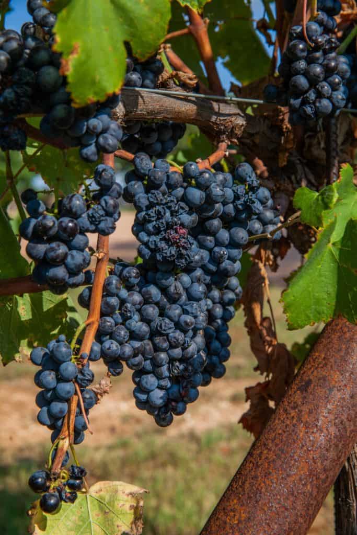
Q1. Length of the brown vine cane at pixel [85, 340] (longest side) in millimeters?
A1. 228mm

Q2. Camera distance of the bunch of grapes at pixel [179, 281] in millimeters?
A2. 644mm

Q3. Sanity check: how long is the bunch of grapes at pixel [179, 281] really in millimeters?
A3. 185mm

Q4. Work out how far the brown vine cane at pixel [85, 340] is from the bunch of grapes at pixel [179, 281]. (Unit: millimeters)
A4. 86mm

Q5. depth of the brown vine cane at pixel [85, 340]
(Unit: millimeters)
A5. 608mm

